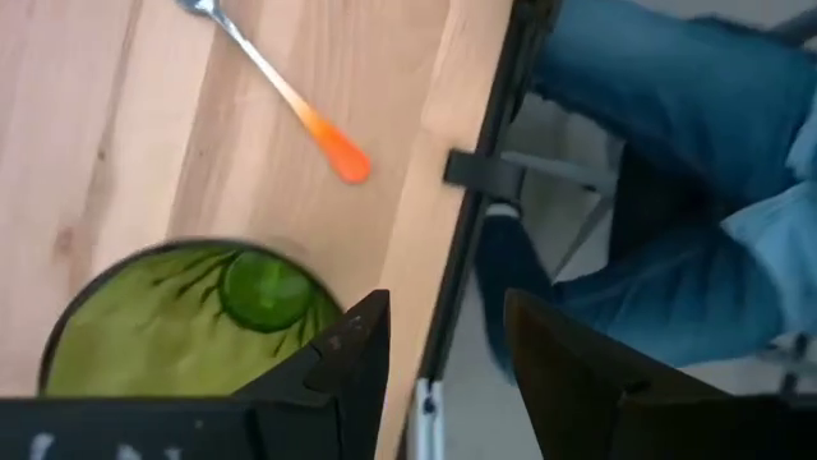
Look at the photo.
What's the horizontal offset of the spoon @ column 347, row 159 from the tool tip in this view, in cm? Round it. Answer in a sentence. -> The sideways correction needed to align the end effector with the spoon @ column 347, row 159 is 6 cm left.
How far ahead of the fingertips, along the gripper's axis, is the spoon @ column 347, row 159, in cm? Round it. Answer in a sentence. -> Along the tool axis, the spoon @ column 347, row 159 sits beyond the tool tip by 20 cm.
